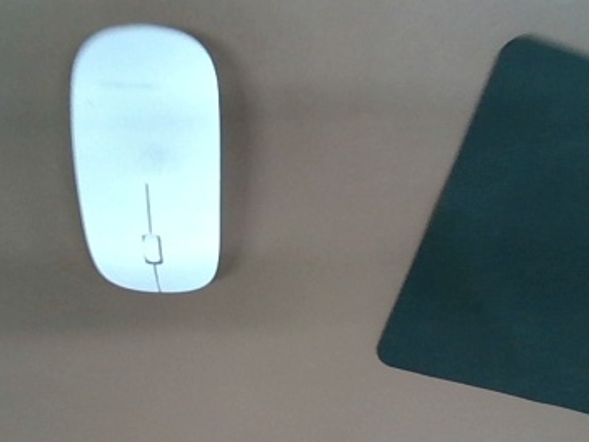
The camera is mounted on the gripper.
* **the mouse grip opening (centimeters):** 6
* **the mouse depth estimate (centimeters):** 26
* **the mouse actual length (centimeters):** 11
